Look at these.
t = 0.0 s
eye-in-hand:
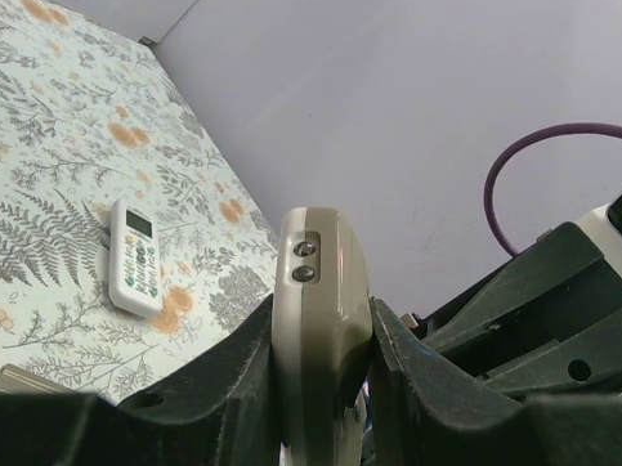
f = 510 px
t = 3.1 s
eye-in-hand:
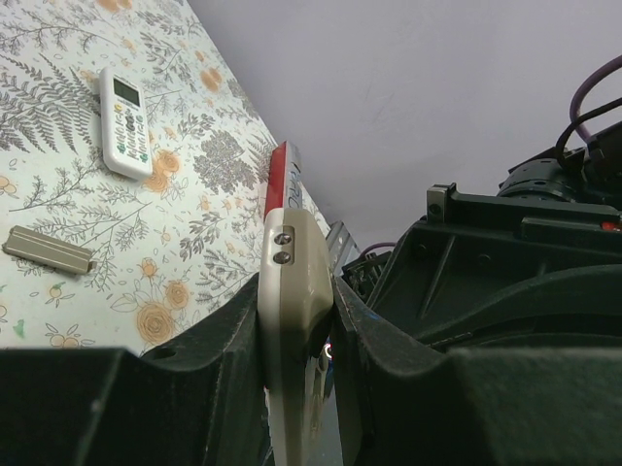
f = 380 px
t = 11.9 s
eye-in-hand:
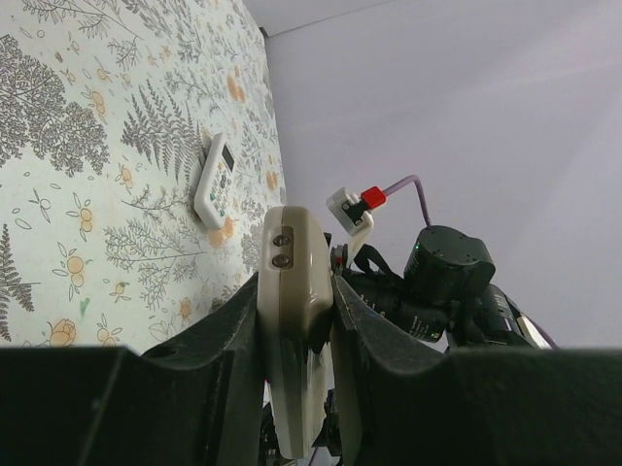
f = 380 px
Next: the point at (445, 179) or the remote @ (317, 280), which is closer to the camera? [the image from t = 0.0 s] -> remote @ (317, 280)
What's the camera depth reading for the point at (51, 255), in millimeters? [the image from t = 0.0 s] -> 419
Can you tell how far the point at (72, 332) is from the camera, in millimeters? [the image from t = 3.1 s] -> 279
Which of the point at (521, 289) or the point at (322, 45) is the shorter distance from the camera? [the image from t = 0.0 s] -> point at (521, 289)
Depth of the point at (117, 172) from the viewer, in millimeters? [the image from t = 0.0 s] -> 577
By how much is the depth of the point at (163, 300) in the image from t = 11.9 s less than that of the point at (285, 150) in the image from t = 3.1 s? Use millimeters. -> 337
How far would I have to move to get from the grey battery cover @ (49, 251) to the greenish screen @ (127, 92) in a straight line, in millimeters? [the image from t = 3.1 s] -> 213
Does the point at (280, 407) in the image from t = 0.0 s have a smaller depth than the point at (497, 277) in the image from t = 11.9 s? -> Yes
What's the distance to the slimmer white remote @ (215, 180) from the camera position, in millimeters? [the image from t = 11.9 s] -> 422
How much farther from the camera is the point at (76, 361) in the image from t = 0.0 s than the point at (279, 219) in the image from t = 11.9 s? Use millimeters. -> 251
